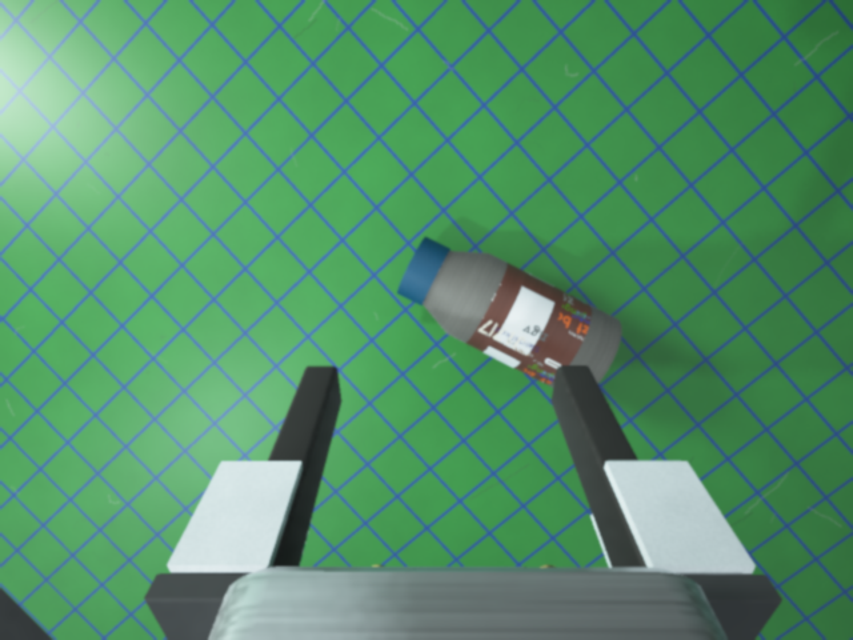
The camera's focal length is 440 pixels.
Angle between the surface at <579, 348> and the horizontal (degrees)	4
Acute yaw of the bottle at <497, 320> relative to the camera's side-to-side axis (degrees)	27
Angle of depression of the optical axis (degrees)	83
